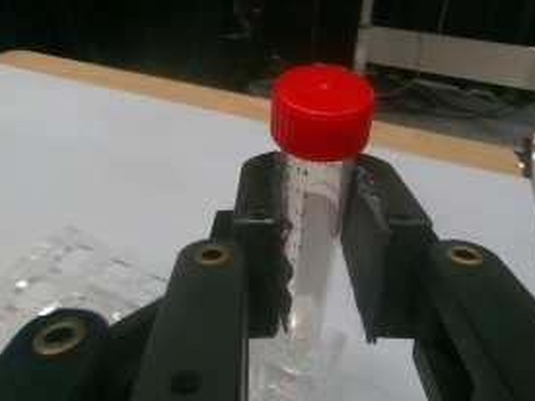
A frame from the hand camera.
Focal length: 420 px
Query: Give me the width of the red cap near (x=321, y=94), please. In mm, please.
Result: about 16 mm
